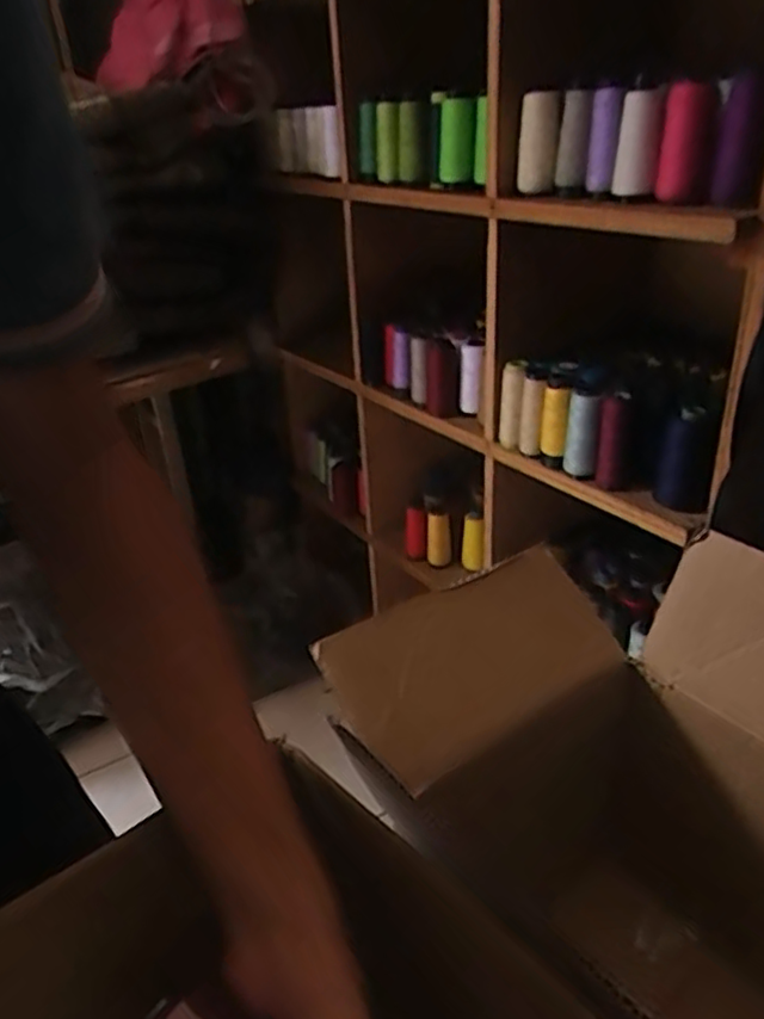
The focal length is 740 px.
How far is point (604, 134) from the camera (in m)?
0.749
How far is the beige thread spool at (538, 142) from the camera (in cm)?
82.7
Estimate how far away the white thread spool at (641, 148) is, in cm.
73.7
